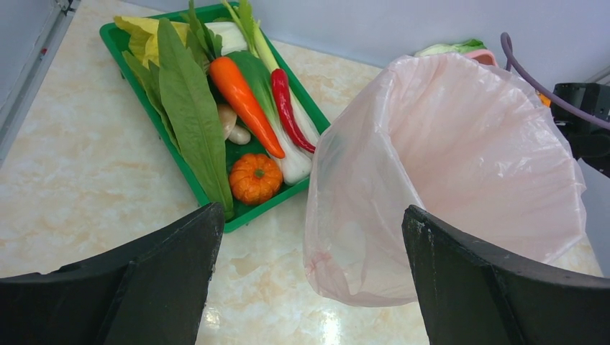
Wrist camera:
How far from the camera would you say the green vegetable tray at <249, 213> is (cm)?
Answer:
42 cm.
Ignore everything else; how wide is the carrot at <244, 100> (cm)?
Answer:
Around 3 cm across.
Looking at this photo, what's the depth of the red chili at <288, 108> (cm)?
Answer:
Approximately 49 cm.
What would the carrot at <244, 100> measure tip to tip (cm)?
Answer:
That's around 17 cm.
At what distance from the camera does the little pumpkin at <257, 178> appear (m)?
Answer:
Its depth is about 0.45 m.
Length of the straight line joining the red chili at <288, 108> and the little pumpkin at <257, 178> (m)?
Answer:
Around 0.12 m.
